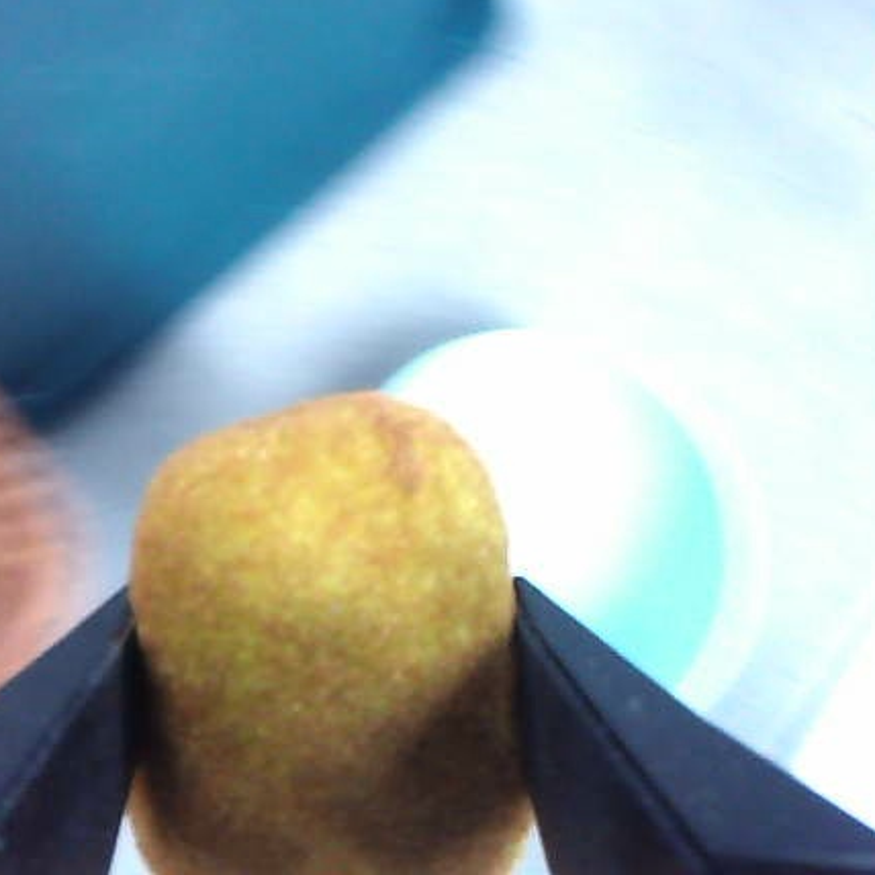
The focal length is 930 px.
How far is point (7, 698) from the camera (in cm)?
9.1
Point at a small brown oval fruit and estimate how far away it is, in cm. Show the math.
Pixel: (326, 600)
Edge pixels: (140, 633), (510, 633)
Size in pixels = 510 − 140 = 370 px
Physical size ≈ 4.1 cm
Depth = focal length × physical size / size in pixels = 930 × 4.1 / 370 = 10.3 cm
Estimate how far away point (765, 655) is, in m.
0.326
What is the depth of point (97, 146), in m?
0.331
